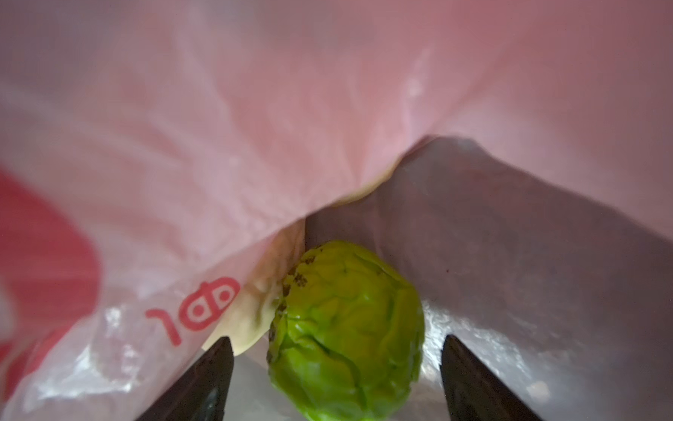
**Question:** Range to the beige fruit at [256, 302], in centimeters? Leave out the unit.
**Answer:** 11.8

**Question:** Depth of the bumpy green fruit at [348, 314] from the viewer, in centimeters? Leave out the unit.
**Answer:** 10.0

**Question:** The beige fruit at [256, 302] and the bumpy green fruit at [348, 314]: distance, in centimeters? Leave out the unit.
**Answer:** 4.6

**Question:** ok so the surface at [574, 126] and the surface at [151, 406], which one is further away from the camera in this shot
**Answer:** surface at [574, 126]

